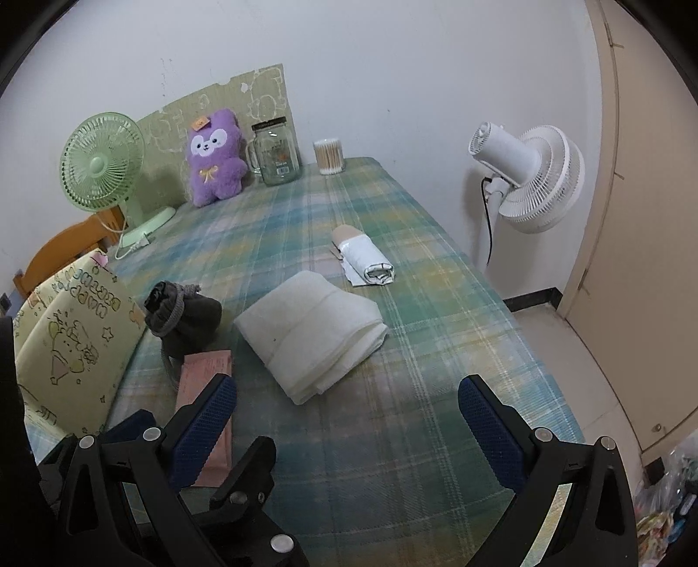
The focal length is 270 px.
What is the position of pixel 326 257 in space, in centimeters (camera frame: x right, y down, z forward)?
(-2.0, -4.1, 25.6)

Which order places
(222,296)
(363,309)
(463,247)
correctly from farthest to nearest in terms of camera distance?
(463,247), (222,296), (363,309)

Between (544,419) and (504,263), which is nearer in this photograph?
(544,419)

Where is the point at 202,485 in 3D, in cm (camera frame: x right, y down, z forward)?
(-8.0, 10.2, 10.7)

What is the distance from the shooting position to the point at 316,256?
0.851 ft

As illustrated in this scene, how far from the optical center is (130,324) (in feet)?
0.632

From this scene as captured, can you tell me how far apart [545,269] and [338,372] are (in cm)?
116.6

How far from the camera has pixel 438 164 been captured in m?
0.613

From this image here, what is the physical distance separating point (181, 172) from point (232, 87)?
0.250 m

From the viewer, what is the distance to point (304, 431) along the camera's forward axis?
0.132m

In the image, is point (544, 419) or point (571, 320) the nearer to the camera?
point (544, 419)

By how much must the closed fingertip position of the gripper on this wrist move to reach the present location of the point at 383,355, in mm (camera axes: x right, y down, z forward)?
(22, -3, 34)

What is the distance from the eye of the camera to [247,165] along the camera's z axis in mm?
525

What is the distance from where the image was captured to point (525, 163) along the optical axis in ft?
1.394

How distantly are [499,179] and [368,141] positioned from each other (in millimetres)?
318

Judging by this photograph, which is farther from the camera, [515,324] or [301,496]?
[515,324]

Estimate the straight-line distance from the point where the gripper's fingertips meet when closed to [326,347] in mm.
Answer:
20

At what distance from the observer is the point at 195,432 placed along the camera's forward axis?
0.071 metres

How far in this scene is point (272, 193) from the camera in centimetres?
46.1

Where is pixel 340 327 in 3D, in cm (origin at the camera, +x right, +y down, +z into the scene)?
(-0.3, 1.5, 14.6)

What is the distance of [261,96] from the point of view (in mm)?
457

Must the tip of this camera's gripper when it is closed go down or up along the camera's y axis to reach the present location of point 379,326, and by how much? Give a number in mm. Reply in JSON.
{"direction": "up", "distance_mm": 22}

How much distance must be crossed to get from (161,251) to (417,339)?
0.427 m

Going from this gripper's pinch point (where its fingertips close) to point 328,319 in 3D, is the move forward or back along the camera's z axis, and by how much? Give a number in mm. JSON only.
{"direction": "forward", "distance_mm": 23}

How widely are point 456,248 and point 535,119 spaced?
719mm

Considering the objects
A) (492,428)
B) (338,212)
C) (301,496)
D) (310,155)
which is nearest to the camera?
(492,428)

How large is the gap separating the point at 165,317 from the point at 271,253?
0.148 meters
